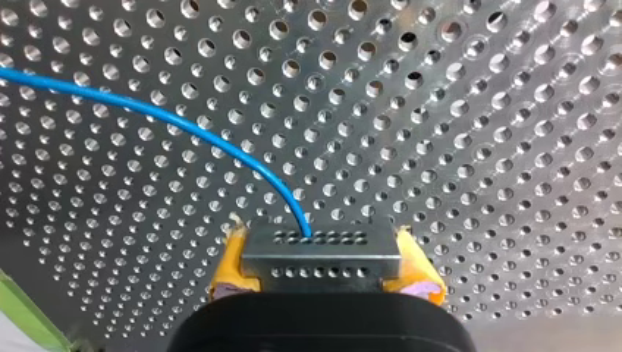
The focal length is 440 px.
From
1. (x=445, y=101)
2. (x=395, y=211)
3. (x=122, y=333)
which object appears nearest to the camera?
(x=445, y=101)

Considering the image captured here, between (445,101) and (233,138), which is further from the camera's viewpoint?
(233,138)

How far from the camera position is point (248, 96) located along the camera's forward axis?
24.8 cm

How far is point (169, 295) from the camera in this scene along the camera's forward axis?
14.42 inches

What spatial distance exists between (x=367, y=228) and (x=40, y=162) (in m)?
0.262

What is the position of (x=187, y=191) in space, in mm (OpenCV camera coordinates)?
(-83, 2, 293)

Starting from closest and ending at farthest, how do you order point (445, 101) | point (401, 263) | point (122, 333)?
1. point (401, 263)
2. point (445, 101)
3. point (122, 333)

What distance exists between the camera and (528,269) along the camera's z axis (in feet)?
0.954

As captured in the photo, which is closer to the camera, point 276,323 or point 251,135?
point 276,323

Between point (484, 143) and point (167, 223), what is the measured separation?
215 mm

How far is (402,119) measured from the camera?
0.239 m

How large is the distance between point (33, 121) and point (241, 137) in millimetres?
133

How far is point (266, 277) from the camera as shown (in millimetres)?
116

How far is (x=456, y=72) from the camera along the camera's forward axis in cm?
22.0

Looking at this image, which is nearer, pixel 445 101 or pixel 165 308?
pixel 445 101

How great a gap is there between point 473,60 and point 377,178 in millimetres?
84

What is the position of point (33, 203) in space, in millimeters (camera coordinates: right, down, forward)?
(-203, 11, 321)

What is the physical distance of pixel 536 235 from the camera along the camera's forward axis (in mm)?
273

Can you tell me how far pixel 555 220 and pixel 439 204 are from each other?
0.222 ft

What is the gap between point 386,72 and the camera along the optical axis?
0.737ft

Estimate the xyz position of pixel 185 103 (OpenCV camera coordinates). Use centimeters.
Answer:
(-7.3, -4.8, 25.2)

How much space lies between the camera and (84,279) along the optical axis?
0.368m

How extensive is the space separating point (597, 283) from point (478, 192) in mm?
111
